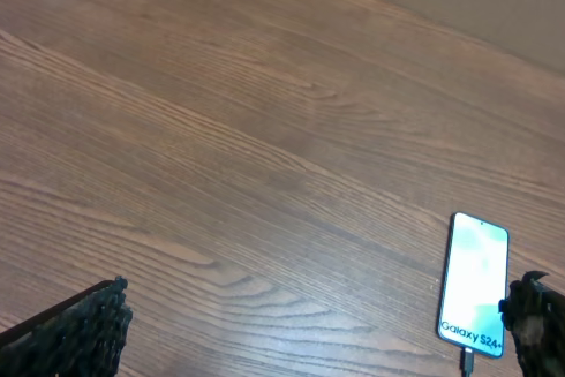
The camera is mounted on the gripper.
How far across, left or right, is the phone from the jaws? Reply in plain English. Answer: Seen from the wrist camera, the phone is offset from the fingertips by 201 mm to the right.
What forward distance along the approach axis separates the fingertips from the phone? Reply in plain English. Answer: Counting only the direction the gripper points, the phone is ahead of the jaw tips by 273 mm.
